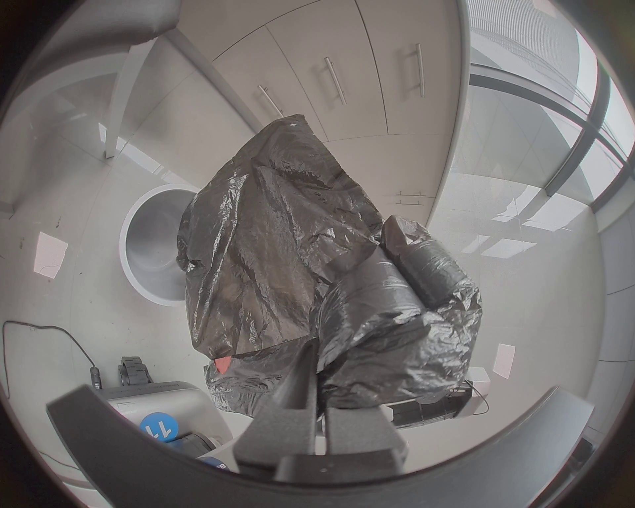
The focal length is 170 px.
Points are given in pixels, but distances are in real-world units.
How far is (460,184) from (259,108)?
1437mm

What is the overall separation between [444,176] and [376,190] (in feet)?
1.072

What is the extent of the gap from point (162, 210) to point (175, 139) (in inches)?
9.41

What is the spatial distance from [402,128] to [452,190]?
97.2 cm

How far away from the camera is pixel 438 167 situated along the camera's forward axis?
1.764 ft

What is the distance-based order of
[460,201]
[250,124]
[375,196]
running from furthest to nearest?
[460,201] → [375,196] → [250,124]

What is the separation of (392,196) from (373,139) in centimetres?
36.4

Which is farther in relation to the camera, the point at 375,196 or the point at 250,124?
the point at 375,196

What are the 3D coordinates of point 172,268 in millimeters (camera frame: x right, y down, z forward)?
(-434, 42, 416)

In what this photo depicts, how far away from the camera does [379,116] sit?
16.90 inches

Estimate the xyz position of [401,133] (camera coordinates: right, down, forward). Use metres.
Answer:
(0.281, -0.406, 0.462)

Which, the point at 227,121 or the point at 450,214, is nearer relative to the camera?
the point at 227,121

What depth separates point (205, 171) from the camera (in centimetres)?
49.4

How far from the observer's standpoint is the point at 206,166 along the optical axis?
492 millimetres

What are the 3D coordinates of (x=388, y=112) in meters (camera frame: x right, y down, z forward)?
(0.218, -0.434, 0.406)

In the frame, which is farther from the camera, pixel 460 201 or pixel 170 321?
pixel 460 201

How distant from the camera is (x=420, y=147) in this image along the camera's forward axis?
1.594 feet

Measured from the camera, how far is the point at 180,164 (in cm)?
40.8

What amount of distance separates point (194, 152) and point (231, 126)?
0.205 meters

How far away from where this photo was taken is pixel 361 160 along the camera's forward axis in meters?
0.639

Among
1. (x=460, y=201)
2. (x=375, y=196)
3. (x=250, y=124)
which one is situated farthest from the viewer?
(x=460, y=201)

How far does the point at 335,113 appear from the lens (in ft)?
1.504

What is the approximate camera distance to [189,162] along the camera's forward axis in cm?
43.3
